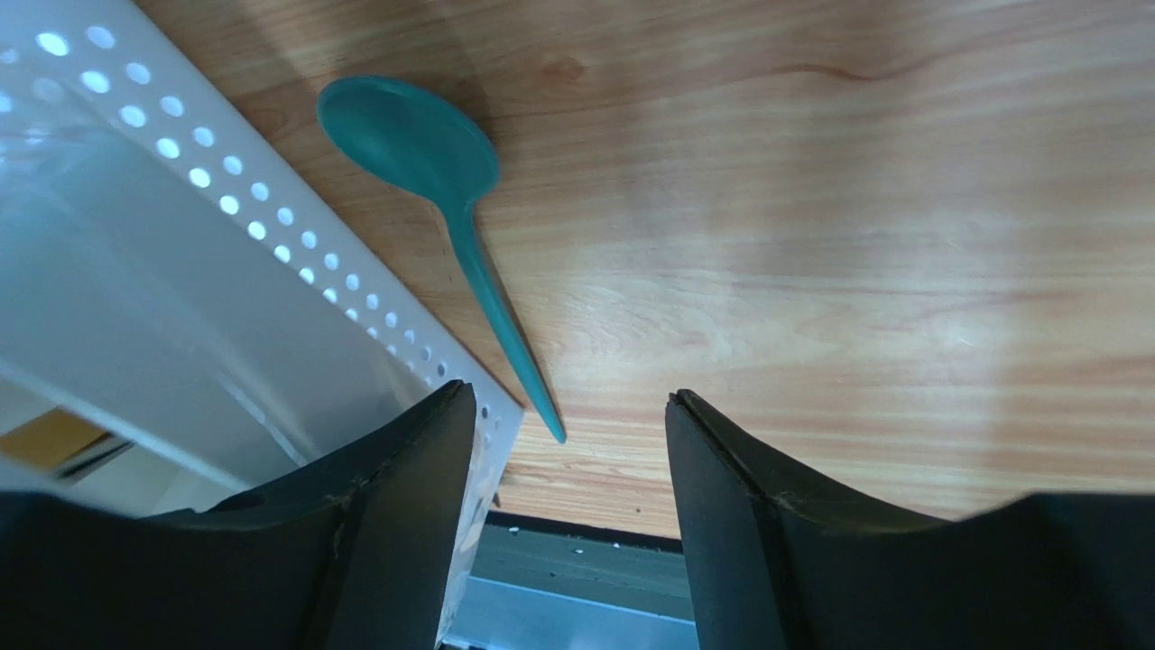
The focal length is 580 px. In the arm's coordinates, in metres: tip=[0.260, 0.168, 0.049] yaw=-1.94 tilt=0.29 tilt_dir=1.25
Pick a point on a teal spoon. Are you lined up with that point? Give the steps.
Teal spoon: pixel (399, 129)
Spot straight below the gripper: (604, 285)
Gap right in the picture ≈ -0.045 m
Gap up in the picture ≈ 0.053 m
Picture right, in the arm's axes = (cos(yaw), sin(yaw)) = (cos(-1.94), sin(-1.94)) = (-0.361, -0.933)
Picture up, in the arm's axes = (-sin(yaw), cos(yaw)) = (0.933, -0.361)
Move = gap right · picture right + gap up · picture up = -0.045 · (-0.361, -0.933) + 0.053 · (0.933, -0.361) = (0.066, 0.023) m
Goal = tip + move = (0.260, 0.168) + (0.066, 0.023) = (0.326, 0.191) m
Length of the move = √(0.066² + 0.023²) = 0.070 m
Lined up (within 0.02 m)? 0.070 ≥ 0.02, so no
